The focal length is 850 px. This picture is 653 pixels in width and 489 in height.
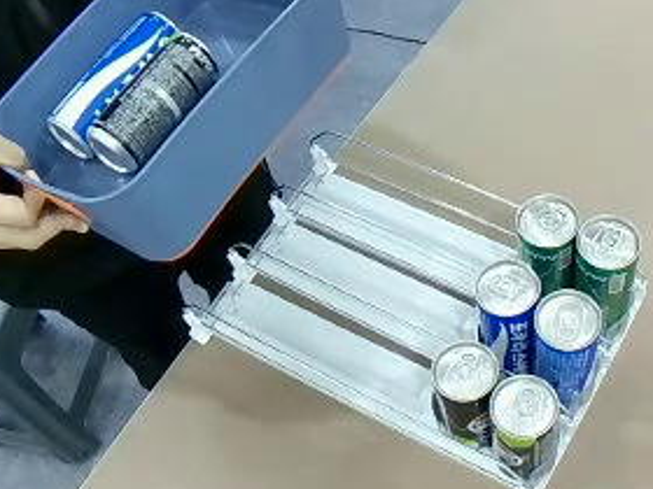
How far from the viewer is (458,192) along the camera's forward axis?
0.865 meters

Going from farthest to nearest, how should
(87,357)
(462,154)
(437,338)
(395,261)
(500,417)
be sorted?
(87,357)
(462,154)
(395,261)
(437,338)
(500,417)

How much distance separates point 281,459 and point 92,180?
0.991 ft

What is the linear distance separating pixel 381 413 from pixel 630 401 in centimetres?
22.6

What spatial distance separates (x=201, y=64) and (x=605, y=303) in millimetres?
387

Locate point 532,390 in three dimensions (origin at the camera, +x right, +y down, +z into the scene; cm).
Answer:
(15.3, 10.8, 60.3)

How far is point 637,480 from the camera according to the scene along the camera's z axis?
0.667m

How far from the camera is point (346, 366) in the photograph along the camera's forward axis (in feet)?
2.561

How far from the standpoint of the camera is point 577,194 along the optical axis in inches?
32.86

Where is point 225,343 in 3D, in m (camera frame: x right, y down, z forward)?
(-0.102, 0.097, 0.827)

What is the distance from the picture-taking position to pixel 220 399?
2.612 ft

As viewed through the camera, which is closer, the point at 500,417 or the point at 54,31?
the point at 500,417

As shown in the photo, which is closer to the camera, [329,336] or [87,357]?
[329,336]

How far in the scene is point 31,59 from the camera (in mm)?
714

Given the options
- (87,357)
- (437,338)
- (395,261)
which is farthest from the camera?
(87,357)

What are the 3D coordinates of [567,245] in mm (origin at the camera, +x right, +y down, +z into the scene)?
(191, 0, 649)

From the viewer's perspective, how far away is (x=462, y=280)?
2.629 feet

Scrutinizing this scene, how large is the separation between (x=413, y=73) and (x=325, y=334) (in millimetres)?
350

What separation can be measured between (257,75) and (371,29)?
1.775m

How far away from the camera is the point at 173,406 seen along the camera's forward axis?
803mm

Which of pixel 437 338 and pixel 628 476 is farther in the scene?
pixel 437 338

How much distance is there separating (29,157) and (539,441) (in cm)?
46.4

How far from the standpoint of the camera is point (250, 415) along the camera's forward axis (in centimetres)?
78.1
